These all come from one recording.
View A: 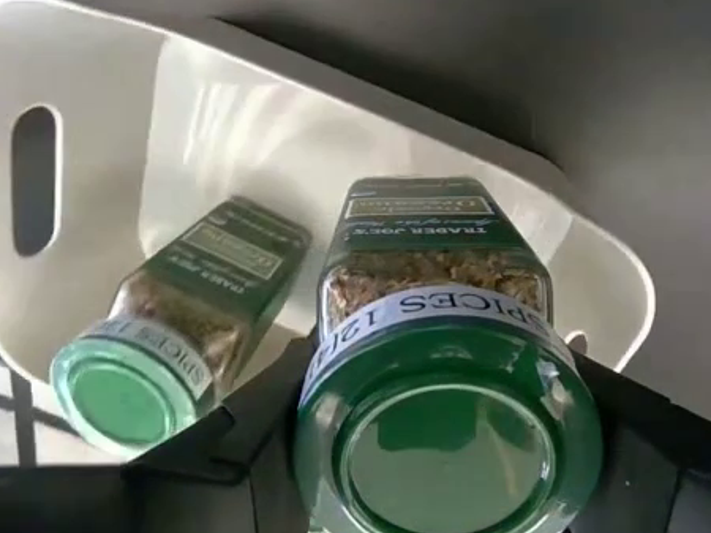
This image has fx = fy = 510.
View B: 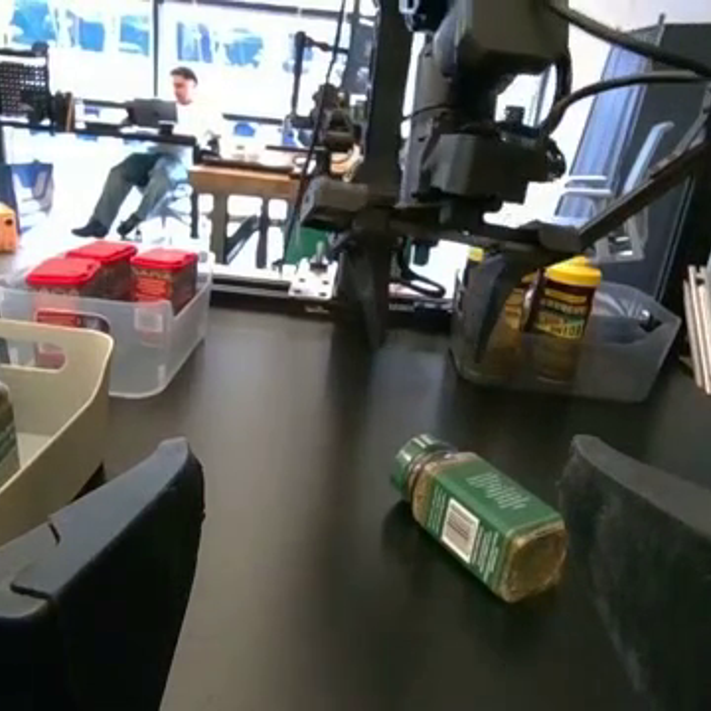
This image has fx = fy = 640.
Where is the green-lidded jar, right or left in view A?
Left.

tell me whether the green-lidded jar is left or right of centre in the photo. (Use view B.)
Right.

